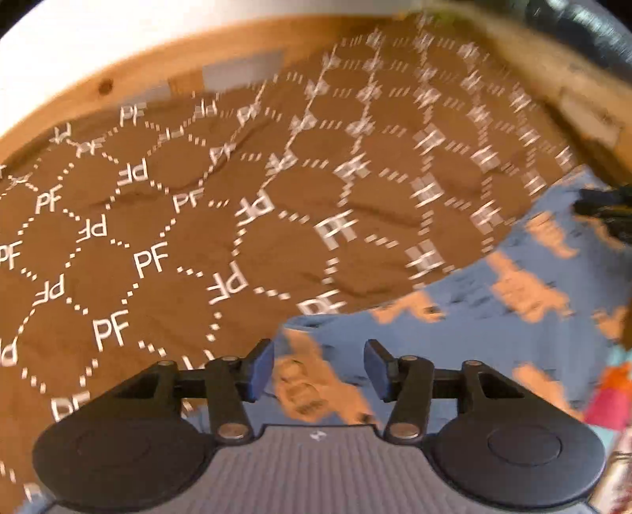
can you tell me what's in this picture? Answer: a black and grey gripper is held over brown fabric with white lettering and a blue cloth with orange figures, with a wooden frame behind them.
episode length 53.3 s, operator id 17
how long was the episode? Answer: 53.3 s
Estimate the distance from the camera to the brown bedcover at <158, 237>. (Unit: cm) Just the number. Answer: 23.4
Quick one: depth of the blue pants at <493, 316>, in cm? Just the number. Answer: 21.0
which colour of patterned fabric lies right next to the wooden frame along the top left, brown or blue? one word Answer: brown
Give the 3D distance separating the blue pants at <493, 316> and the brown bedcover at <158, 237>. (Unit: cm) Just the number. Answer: 29.9
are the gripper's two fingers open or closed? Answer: open
